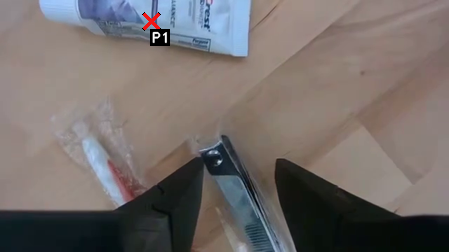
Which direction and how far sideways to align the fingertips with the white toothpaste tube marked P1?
4.5 cm to the left
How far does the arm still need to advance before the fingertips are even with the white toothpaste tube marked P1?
2.7 cm
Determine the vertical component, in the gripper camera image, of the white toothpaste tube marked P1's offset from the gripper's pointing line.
6.5 cm up
